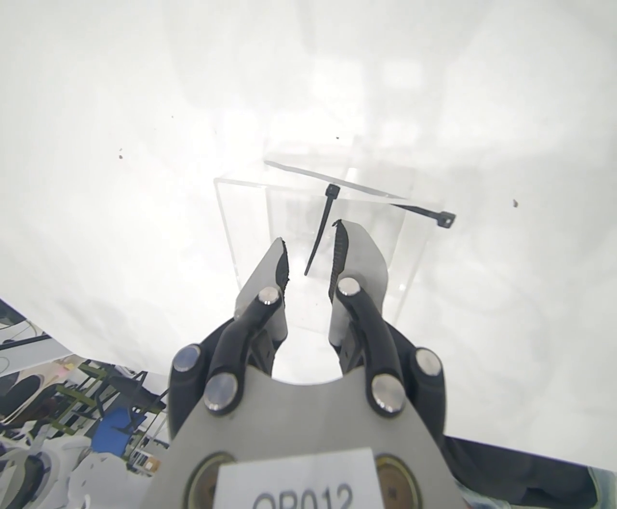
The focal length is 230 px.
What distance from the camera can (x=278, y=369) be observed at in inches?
11.04

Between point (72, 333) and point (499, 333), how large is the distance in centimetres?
67.7

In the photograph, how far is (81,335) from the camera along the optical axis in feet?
1.36

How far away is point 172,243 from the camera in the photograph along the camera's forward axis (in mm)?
193

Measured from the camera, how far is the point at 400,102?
3.76 inches

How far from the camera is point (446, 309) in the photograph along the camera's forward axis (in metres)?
0.15

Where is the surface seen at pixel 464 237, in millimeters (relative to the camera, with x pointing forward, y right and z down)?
(123, 86, -3)

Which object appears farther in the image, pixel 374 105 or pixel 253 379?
pixel 374 105

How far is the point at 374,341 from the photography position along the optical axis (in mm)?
66

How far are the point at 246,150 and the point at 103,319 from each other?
406mm

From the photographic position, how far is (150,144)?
0.14m

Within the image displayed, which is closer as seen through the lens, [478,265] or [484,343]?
[478,265]

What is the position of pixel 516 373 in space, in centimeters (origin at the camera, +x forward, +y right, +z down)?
(16.9, 16.0, 10.2)

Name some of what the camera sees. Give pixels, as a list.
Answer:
- small clear stand (241, 216)

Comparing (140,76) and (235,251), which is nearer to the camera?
(140,76)

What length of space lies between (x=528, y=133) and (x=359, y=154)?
2.71 inches

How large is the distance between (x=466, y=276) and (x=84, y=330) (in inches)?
23.38

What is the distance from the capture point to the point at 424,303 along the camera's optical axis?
0.513ft
